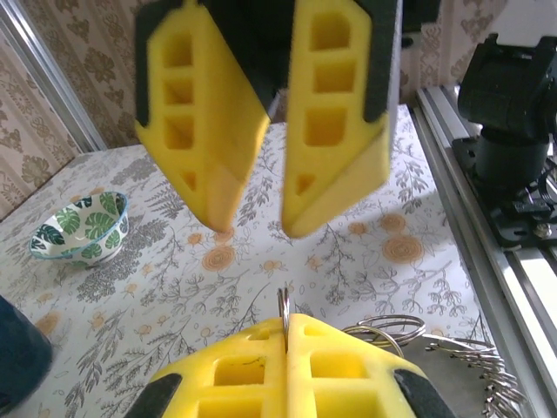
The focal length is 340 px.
true distance the point at (266, 265) to the point at (347, 48) - 30 cm
the point at (478, 127) z-depth - 48 cm
lens-to-point at (7, 268) distance - 47 cm
depth at the point at (266, 265) - 37 cm
estimated depth of the point at (216, 301) - 34 cm
the point at (252, 23) depth - 12 cm
